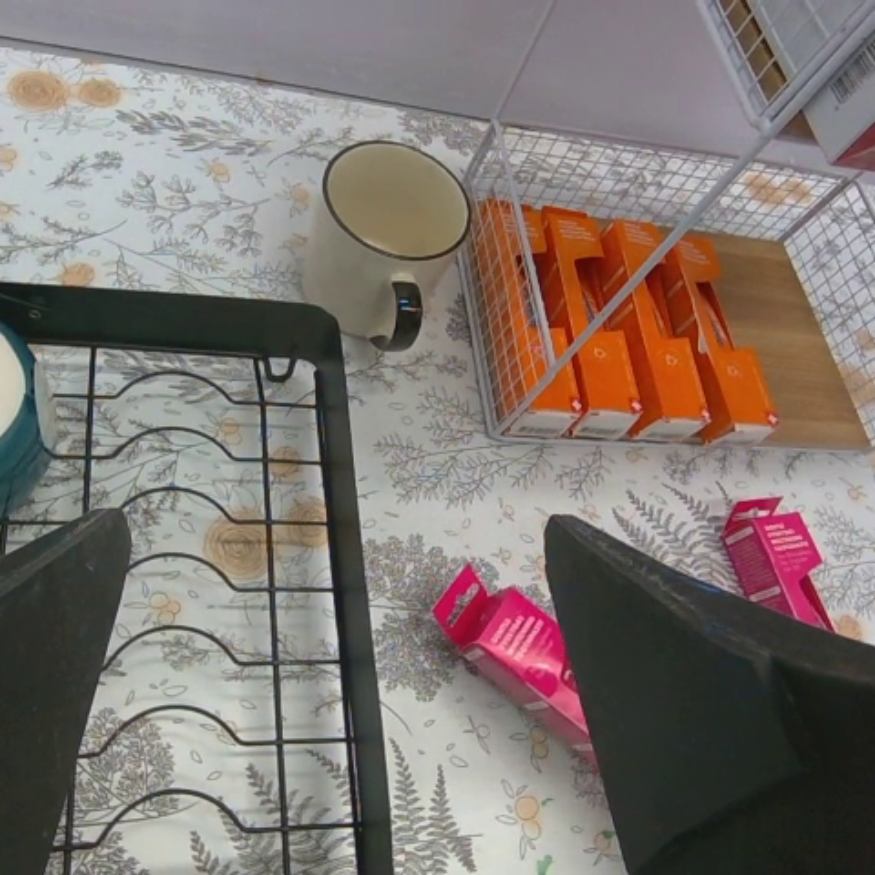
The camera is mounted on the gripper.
Is the orange toothpaste carton located at [571, 259] right of the gripper or left of it? right
The pink carton located at [770, 545] - right of the hand or not? Yes or no? yes
How far forward must the end effector still travel before its fingertips draw level with the orange toothpaste carton located at [571, 259]? A rough figure will do. 32 cm
